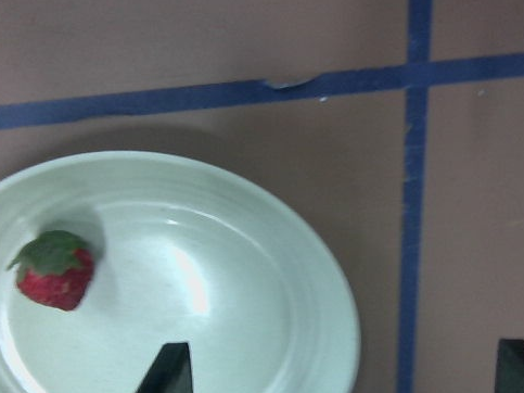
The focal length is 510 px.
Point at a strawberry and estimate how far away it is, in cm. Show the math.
Location: (56, 265)
Edges: (35, 301), (70, 232)
Size in the image = √((70 − 35)² + (301 − 232)²) = 77 px
Actual size ≈ 3.2 cm
Distance = focal length × actual size ÷ size in the image = 510 × 3.2 ÷ 77 = 21.2 cm
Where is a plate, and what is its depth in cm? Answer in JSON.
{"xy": [208, 265], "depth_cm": 23.6}
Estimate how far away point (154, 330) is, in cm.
25.0
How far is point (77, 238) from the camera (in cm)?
22.3
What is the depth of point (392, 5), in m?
0.199
